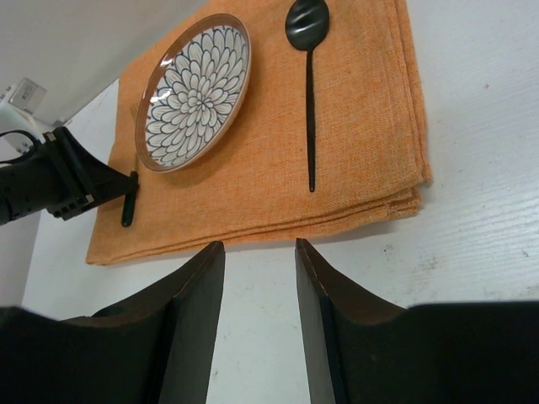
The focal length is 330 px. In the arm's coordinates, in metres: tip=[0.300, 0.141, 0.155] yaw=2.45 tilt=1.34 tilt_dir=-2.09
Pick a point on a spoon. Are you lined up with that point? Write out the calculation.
Spoon: pixel (310, 101)
Spot straight below the gripper: (374, 285)
Gap right in the image ≈ -0.029 m
Gap up in the image ≈ 0.170 m
Image right, in the arm's axes = (cos(yaw), sin(yaw)) = (cos(2.45), sin(2.45)) = (-0.770, 0.638)
Image up, in the arm's axes = (-sin(yaw), cos(yaw)) = (-0.638, -0.770)
Move = gap right · image right + gap up · image up = -0.029 · (-0.770, 0.638) + 0.170 · (-0.638, -0.770) = (-0.086, -0.149) m
Target = tip + move = (0.300, 0.141) + (-0.086, -0.149) = (0.214, -0.008) m
Distance to move = √((-0.086)² + (-0.149)²) = 0.172 m
Lined up (within 0.02 m)? 0.172 ≥ 0.02, so no
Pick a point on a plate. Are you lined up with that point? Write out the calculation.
Plate: pixel (195, 88)
Spot straight below the gripper: (374, 285)
Gap right in the image ≈ -0.190 m
Gap up in the image ≈ 0.271 m
Image right, in the arm's axes = (cos(yaw), sin(yaw)) = (cos(2.45), sin(2.45)) = (-0.770, 0.638)
Image up, in the arm's axes = (-sin(yaw), cos(yaw)) = (-0.638, -0.770)
Move = gap right · image right + gap up · image up = -0.190 · (-0.770, 0.638) + 0.271 · (-0.638, -0.770) = (-0.027, -0.330) m
Target = tip + move = (0.300, 0.141) + (-0.027, -0.330) = (0.273, -0.189) m
Distance to move = √((-0.027)² + (-0.330)²) = 0.331 m
Lined up (within 0.02 m)? 0.331 ≥ 0.02, so no
